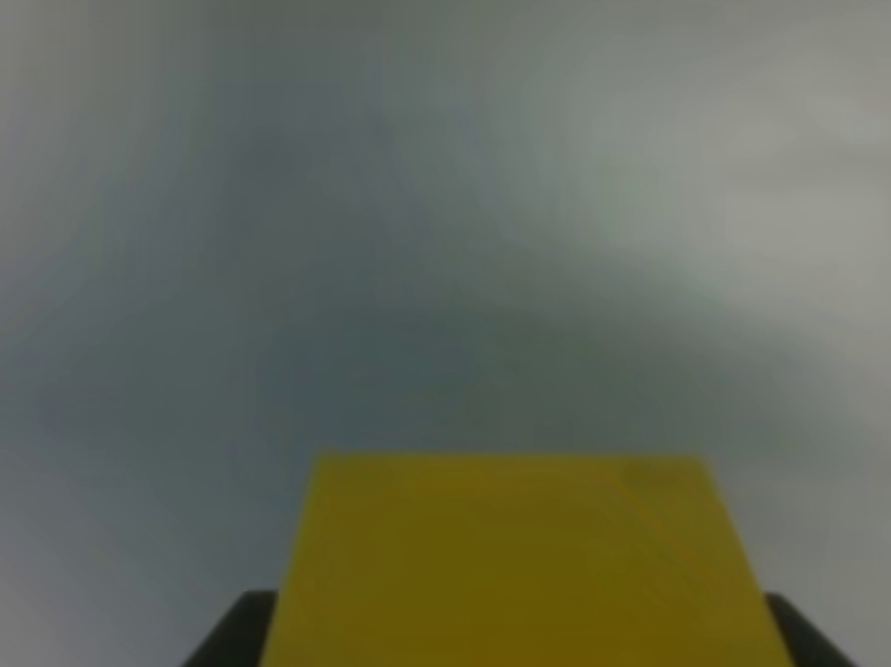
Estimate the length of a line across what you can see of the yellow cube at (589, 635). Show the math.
Real span: about 4.5 cm
Edges: (270, 635), (778, 635)
Apparent span = 778 - 270 = 508 px
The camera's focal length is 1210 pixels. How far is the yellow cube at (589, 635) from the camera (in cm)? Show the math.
Depth = focal length * real span / apparent span = 1210 * 4.5 / 508 = 10.7 cm
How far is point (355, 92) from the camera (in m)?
0.190
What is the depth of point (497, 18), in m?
0.187
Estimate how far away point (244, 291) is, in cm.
19.8
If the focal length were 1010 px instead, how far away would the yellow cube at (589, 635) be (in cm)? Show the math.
Depth = focal length * real span / apparent span = 1010 * 4.5 / 508 = 8.9 cm
